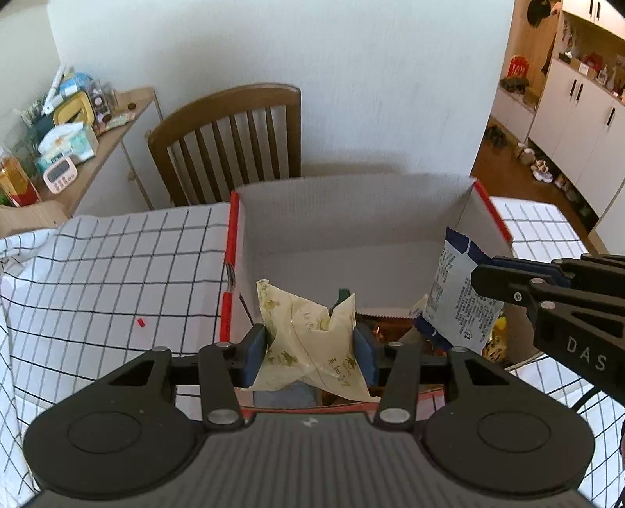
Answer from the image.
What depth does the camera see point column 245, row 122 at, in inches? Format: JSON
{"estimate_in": 31.0}
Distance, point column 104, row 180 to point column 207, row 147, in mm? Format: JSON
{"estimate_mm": 327}
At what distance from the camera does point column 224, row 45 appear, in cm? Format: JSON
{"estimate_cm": 69.6}
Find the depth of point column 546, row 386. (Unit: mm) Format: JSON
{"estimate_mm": 243}
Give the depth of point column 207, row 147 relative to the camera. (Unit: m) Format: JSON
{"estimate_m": 0.767}
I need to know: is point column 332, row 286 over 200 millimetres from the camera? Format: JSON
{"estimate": true}
